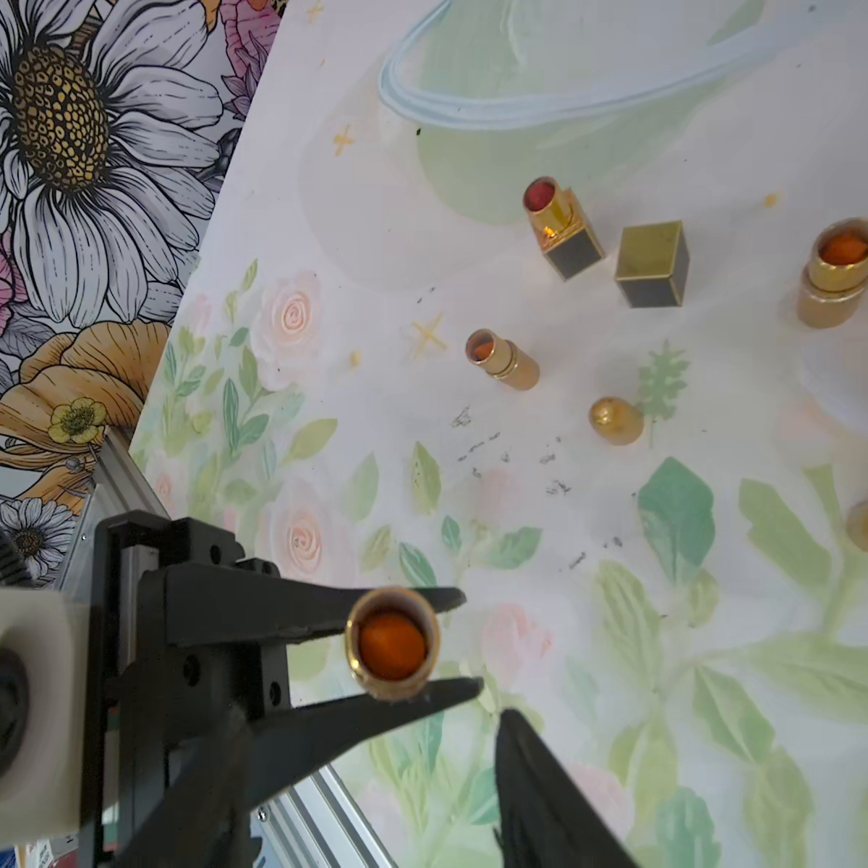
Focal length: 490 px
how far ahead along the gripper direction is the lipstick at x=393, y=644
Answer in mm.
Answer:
14 mm
